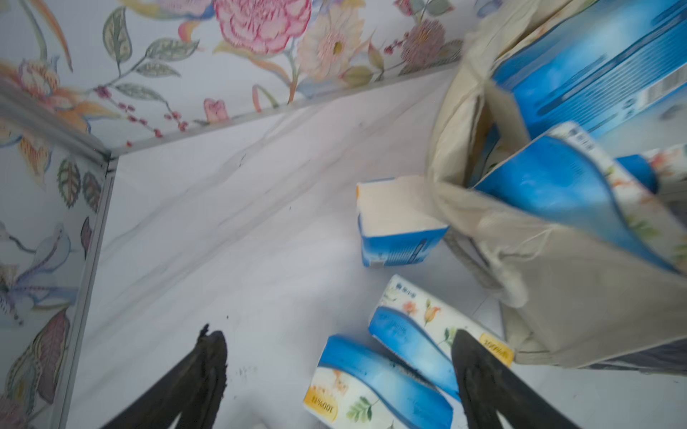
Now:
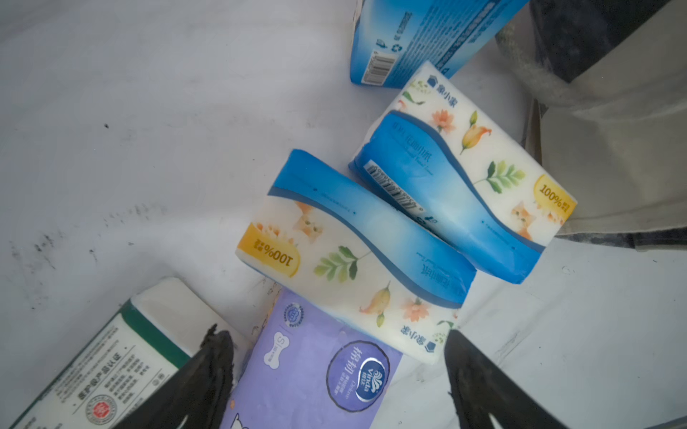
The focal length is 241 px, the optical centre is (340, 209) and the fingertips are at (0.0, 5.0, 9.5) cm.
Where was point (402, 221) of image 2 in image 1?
[397, 376]
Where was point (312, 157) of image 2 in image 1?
[340, 339]
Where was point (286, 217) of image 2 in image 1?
[328, 380]
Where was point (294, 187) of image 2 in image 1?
[331, 360]
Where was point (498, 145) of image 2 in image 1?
[448, 317]
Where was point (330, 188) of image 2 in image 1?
[351, 358]
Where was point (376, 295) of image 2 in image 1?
out of view
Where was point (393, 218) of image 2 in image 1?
[390, 374]
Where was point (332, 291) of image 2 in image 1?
out of view
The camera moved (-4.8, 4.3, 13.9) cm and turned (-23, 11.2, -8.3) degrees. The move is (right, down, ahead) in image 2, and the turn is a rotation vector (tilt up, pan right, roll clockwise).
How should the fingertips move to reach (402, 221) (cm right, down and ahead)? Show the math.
Match in image 1: (397, 376)
Lens distortion: small
Corrected for the turn = (397, 376) rotated by (23, -11.2, 8.3) degrees = (329, 260)
Shift in x = 329 − 402 = -73 px
Pixels from centre = 329 − 340 = -11 px
Depth = (focal length × move right − pixels from centre × move ahead) ÷ shift = (241 × (-4.8) − (-11) × 13.9) ÷ (-73) = (-1156.8 − (-152.9)) ÷ (-73) = -1003.9 ÷ (-73) = 13.8 cm
Right of the camera = (x − centre x) × depth ÷ focal length = (402 − 340) × 13.8 ÷ 241 = 3.6 cm
Down from the camera = (y − centre y) × depth ÷ focal length = (221 − 209) × 13.8 ÷ 241 = 0.7 cm
From the fingertips = (right, down, depth) − fingertips = (3.6, 0.7, 13.8) − (0.0, 5.0, 9.5) = (3.6, -4.3, 4.3) cm
Between the fingers? no
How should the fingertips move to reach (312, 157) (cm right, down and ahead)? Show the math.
Match in image 1: (340, 339)
Lens distortion: small, but non-square pixels can throw off triangulation
Depth by eye ≈ 13.6 cm
Right of the camera ≈ -1.6 cm
Down from the camera ≈ -2.7 cm
From the fingertips = (right, down, depth) − fingertips = (-1.6, -2.7, 13.6) − (0.0, 5.0, 9.5) = (-1.6, -7.7, 4.1) cm
Between the fingers? no
